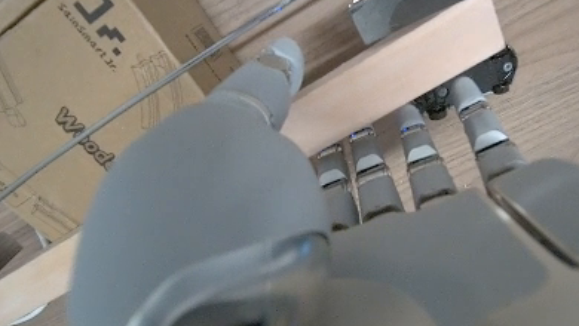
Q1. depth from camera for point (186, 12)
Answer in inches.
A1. I'd estimate 7.5 in.

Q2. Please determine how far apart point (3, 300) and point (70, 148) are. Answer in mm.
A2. roughly 111 mm

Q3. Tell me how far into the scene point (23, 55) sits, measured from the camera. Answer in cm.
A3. It's about 17.3 cm away.

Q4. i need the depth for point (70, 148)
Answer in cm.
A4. It's 19.7 cm away.

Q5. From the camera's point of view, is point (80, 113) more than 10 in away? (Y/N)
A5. N.

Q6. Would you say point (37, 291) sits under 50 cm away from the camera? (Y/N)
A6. Y.

